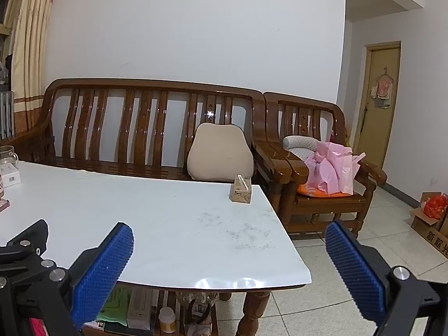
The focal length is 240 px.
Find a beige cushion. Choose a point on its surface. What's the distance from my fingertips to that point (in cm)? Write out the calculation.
Where the fingertips would meet: pixel (233, 223), depth ≈ 12.9 cm
Beige cushion: pixel (219, 156), depth ≈ 146.3 cm
Forward = object depth - fingertip depth = 146.3 - 12.9 = 133.4 cm
Right of the fingertips ≈ -7.7 cm
Down from the fingertips ≈ -4.4 cm
Distance = √(forward² + right² + down²) = √(133.4² + (-7.7)² + (-4.4)²) = 133.7 cm
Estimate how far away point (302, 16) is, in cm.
160.9
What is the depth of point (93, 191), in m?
0.637
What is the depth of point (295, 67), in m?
1.721
